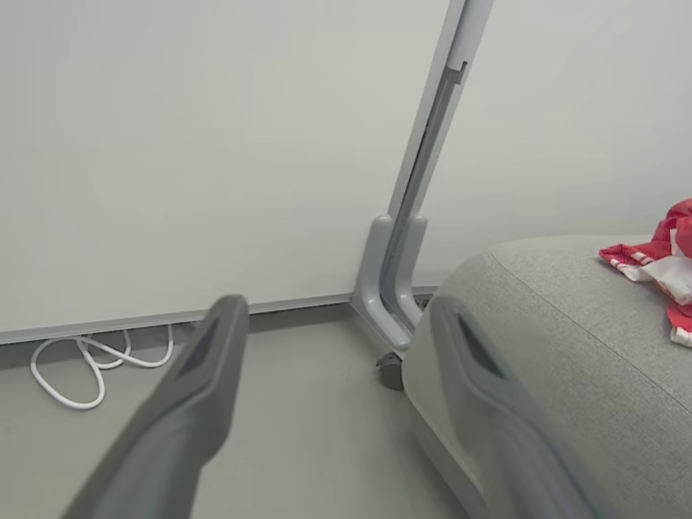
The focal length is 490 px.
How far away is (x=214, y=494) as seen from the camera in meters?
0.580

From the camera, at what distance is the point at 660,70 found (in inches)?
37.25

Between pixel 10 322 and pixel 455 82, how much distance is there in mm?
712

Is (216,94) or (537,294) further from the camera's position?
(216,94)

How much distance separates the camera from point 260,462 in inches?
24.93

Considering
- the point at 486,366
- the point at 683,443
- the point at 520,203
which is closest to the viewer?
the point at 486,366

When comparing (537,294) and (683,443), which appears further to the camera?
(537,294)

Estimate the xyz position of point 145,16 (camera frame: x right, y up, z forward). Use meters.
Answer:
(-0.213, 0.260, 0.527)

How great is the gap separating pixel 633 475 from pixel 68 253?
2.152 feet

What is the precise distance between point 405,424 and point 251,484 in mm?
259

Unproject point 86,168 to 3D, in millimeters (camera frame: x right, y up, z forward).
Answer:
(-304, 107, 577)

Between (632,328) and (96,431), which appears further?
(96,431)

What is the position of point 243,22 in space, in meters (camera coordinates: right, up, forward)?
(-0.119, 0.276, 0.576)

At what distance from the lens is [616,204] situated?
1136 mm

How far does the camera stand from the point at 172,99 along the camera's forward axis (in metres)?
0.583

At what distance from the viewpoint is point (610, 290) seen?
1.598 feet

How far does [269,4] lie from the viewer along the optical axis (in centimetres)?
57.9

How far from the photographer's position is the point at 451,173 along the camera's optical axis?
33.65 inches

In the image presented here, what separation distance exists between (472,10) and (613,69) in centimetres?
36.0

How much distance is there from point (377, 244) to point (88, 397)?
0.504 metres

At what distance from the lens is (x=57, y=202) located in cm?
58.1

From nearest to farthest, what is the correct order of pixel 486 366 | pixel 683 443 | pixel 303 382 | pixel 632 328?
pixel 486 366 → pixel 683 443 → pixel 632 328 → pixel 303 382
